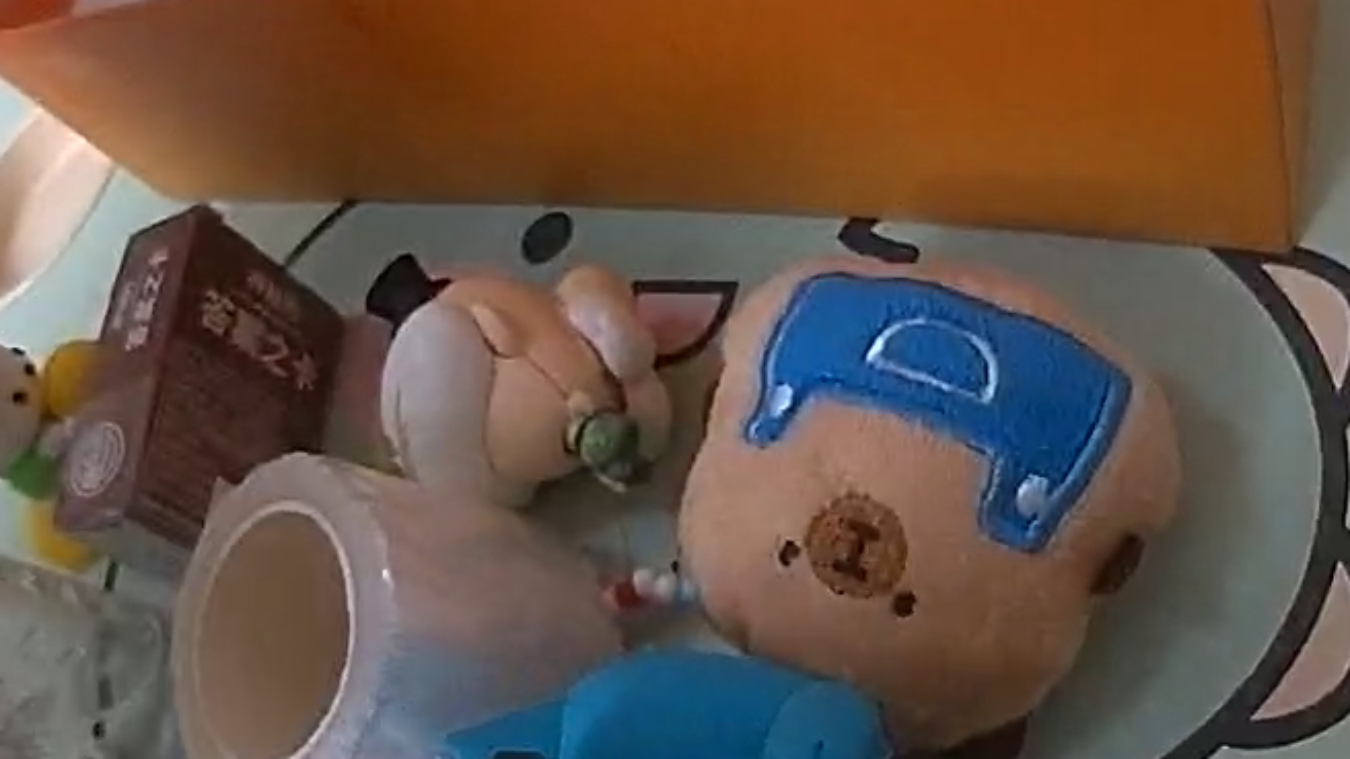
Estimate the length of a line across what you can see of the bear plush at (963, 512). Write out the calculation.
Actual size ≈ 4.9 cm
Endpoints: (723, 368), (1102, 596)
Size in pixels = √((1102 − 723)² + (596 − 368)²) = 442 px
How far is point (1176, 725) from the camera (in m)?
0.138
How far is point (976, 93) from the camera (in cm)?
15.0
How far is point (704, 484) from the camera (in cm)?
14.0
